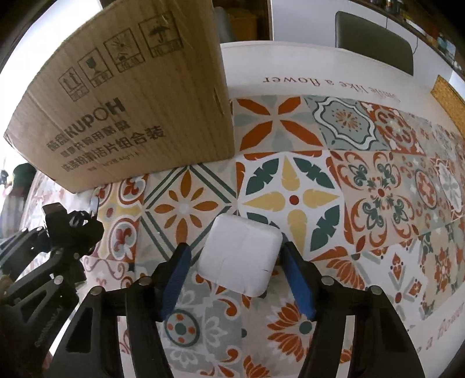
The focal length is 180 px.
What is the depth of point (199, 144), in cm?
13.6
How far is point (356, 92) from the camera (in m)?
0.195
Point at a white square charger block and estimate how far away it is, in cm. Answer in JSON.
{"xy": [241, 257], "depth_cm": 9.7}
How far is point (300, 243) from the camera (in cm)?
12.3
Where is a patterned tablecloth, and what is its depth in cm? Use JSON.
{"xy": [378, 186], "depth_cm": 13.1}
